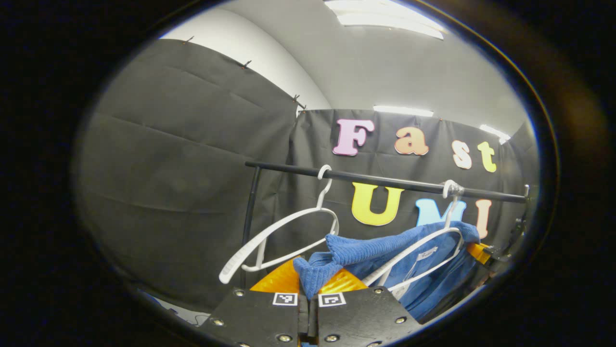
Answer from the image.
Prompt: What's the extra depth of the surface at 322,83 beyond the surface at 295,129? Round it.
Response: 1.02 metres.

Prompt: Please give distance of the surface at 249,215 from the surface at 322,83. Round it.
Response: 2.71 metres.

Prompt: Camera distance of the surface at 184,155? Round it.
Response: 0.59 metres.

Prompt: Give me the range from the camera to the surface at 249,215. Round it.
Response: 0.41 metres.

